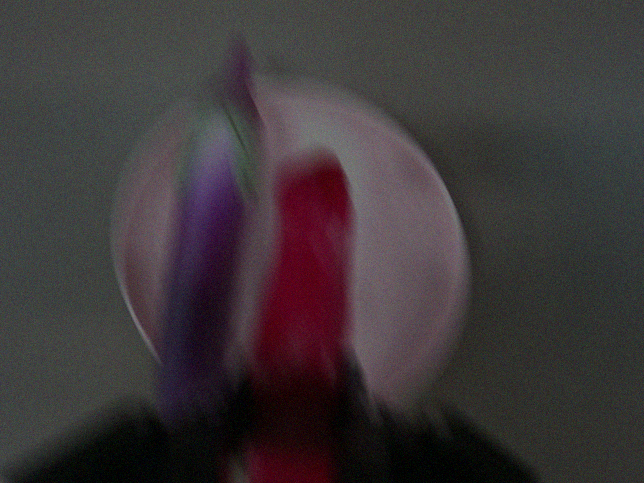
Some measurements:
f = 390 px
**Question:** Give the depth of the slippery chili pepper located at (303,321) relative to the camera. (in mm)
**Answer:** The depth is 127 millimeters.

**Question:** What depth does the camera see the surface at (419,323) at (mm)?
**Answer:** Depth: 229 millimeters.

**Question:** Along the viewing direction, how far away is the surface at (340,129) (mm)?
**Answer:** Roughly 208 millimeters from the viewpoint.

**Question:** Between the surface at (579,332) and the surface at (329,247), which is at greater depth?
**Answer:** The surface at (579,332) is further away.

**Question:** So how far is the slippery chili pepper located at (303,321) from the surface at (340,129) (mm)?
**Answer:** About 119 millimeters, straight-line.

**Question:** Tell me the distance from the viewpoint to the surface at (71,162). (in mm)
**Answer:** The depth is 245 millimeters.

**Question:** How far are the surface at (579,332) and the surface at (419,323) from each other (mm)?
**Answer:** 100 millimeters

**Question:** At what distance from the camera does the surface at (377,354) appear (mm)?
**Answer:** Its depth is about 243 millimeters.

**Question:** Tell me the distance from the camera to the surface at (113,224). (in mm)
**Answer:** Roughly 253 millimeters.

